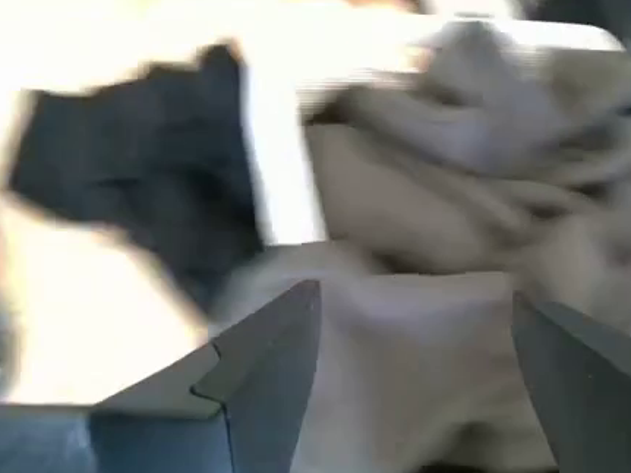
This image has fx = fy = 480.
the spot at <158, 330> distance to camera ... 0.423 metres
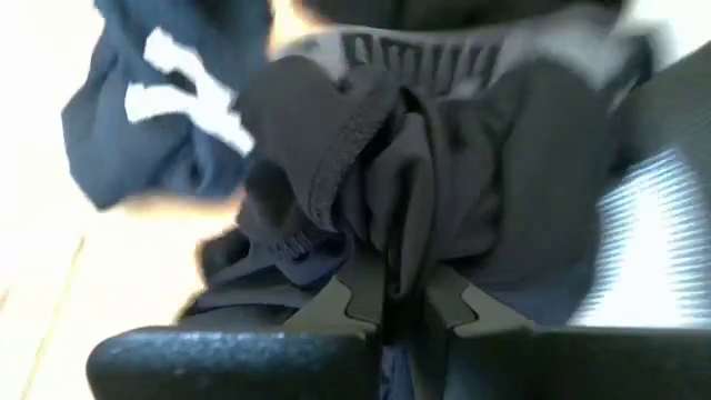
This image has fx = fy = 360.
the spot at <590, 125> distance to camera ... 0.145 metres
